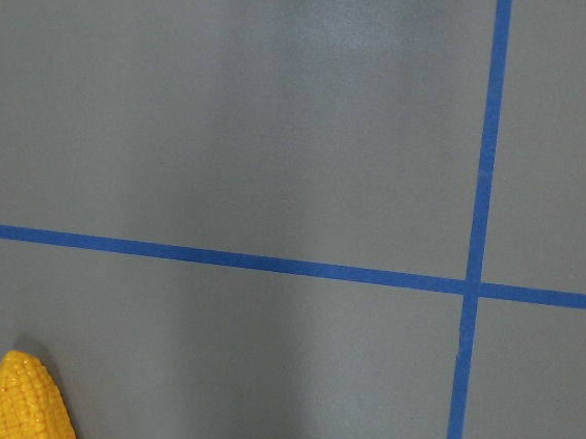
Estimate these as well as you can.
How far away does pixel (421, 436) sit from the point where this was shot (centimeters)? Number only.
33.4
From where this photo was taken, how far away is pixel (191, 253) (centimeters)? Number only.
34.1
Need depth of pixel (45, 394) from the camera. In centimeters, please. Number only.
32.3
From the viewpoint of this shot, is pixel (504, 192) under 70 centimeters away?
yes
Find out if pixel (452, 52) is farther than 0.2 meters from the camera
yes
